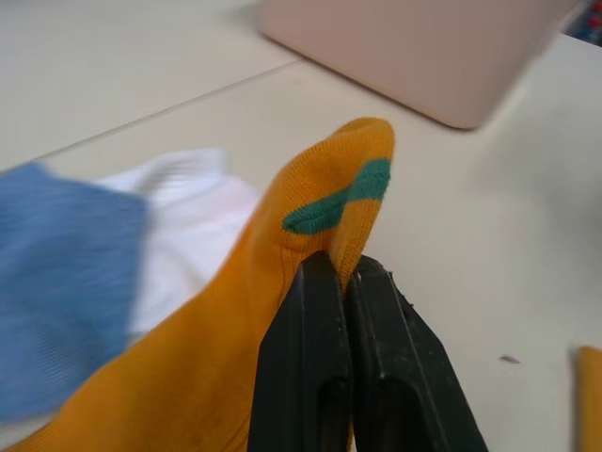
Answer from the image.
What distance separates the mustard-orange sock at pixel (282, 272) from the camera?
10.5 centimeters
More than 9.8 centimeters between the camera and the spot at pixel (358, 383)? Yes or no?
no
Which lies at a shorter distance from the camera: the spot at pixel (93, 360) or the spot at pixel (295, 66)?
the spot at pixel (93, 360)
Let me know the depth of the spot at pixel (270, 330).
6.7 centimeters
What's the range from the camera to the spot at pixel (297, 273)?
7.7 centimeters
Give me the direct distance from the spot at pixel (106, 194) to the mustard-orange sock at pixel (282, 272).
10.3 centimeters
